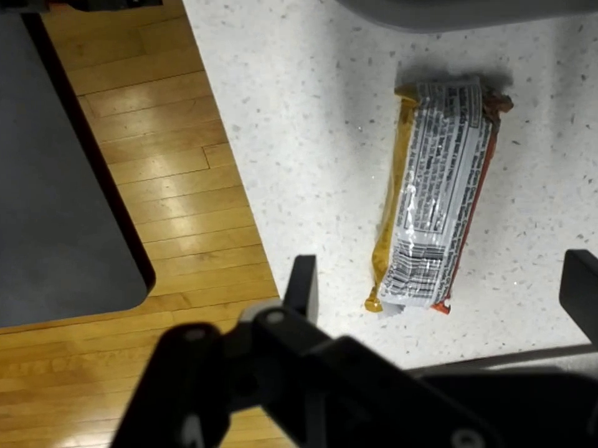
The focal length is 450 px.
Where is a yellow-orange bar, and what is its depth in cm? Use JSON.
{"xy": [434, 199], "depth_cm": 20.3}
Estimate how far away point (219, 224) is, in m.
1.239
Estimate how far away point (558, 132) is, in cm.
21.4
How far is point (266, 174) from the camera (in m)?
0.229
